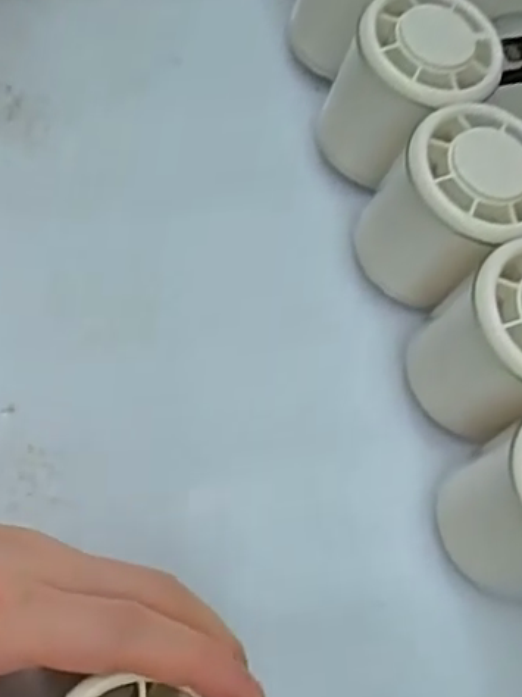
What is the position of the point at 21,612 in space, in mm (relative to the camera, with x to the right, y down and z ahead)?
(-63, 69, 207)

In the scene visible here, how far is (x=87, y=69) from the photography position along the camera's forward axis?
383mm

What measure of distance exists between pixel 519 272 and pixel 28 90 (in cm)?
22.3

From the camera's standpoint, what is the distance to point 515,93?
372mm

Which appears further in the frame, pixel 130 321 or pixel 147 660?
pixel 130 321

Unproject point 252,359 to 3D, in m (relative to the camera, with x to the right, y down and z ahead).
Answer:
(-0.004, 0.005, 0.339)

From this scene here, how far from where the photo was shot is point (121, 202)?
14.19 inches

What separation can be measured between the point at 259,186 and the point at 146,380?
0.102m

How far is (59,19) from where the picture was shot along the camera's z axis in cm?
39.2

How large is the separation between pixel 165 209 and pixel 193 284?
3.8 cm

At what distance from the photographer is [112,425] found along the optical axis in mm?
317

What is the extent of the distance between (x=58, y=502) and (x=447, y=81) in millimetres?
213

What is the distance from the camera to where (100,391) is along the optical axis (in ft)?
1.056

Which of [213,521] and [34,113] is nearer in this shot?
[213,521]

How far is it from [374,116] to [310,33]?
6.4 centimetres

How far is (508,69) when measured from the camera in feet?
1.195

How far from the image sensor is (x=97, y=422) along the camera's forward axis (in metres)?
0.315

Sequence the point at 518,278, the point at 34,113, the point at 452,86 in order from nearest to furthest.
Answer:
the point at 518,278, the point at 452,86, the point at 34,113

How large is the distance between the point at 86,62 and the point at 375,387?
0.639 ft

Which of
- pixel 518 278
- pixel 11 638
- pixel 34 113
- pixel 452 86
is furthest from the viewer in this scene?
pixel 34 113

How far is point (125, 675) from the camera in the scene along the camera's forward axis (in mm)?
215

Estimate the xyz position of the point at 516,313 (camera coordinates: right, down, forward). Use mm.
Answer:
(83, -10, 290)

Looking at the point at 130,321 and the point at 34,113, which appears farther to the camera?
the point at 34,113
